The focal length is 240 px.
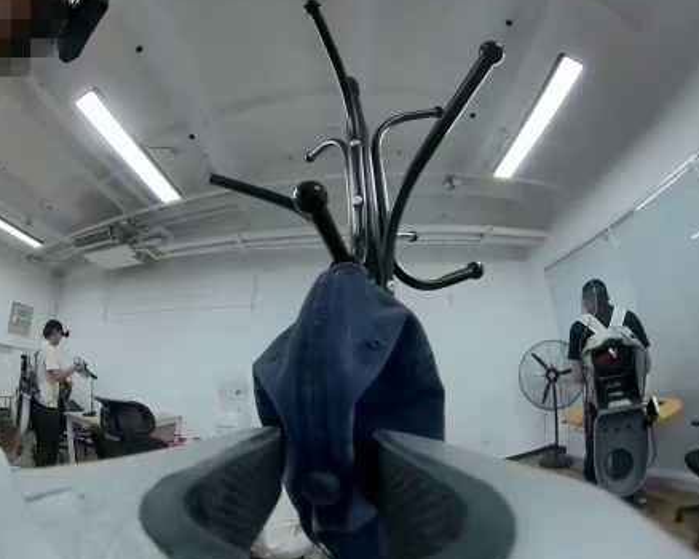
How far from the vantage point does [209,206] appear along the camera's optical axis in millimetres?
2833

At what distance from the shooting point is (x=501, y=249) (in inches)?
127.96

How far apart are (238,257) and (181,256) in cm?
96.8

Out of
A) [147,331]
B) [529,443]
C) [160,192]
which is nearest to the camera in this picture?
[160,192]

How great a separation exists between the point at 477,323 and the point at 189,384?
146.30 inches

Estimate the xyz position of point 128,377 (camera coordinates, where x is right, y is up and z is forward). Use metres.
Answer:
(-3.093, -1.298, 2.403)

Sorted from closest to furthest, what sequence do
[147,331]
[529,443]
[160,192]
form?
[160,192] < [529,443] < [147,331]

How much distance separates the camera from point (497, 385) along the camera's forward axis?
2533mm

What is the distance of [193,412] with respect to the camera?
2288mm

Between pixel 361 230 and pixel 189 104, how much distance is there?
9.739 feet

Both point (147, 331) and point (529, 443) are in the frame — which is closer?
point (529, 443)

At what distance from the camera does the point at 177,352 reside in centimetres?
258.9

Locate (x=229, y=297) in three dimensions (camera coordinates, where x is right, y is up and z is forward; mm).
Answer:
(-1573, -216, 2917)

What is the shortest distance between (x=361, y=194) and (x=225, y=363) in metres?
2.953

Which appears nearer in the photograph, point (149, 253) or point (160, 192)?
point (160, 192)

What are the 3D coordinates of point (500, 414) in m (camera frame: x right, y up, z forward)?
(1.860, -1.563, 2.402)

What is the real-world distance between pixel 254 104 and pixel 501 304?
376.9 centimetres

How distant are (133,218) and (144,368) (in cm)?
202.6

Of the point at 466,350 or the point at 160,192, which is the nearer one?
the point at 160,192

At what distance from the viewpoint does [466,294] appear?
2.998 m

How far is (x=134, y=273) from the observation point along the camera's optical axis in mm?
3020

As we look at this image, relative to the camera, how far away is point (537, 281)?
304.2cm

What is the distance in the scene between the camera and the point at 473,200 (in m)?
3.195
